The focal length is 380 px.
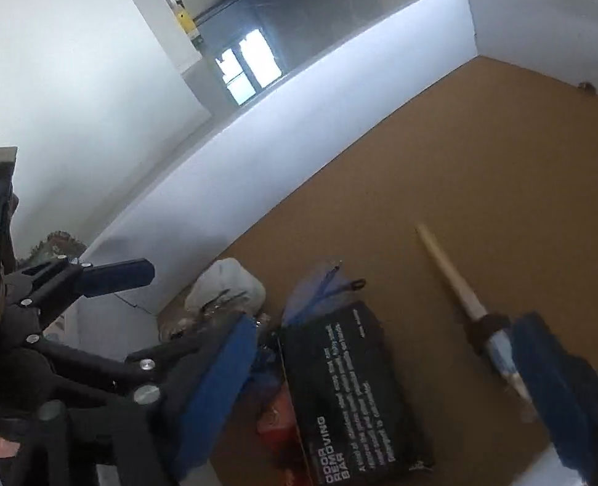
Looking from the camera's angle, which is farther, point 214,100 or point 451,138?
point 214,100

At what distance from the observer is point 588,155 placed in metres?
0.198

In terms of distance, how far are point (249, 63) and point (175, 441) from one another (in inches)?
100.46

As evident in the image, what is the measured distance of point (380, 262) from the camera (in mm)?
233

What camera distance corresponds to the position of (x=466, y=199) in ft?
0.752

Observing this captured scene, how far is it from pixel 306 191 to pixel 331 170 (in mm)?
27

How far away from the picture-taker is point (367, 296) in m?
0.223

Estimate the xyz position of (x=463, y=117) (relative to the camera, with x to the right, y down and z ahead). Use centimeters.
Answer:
(13.1, -10.2, 27.6)

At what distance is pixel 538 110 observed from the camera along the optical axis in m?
0.242

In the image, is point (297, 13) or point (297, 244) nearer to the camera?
point (297, 244)

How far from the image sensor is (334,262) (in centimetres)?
24.9

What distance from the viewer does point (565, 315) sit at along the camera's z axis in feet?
0.513

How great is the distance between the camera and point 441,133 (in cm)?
27.5

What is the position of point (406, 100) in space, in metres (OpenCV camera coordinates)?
(0.095, -0.130, 0.318)

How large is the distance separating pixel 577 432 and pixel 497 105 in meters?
0.281

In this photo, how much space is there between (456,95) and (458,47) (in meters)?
0.067

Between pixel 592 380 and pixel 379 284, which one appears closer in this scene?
pixel 592 380

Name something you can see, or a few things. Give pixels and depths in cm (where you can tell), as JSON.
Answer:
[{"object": "black packet", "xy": [350, 396]}, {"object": "brush", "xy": [467, 291], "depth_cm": 18.7}]
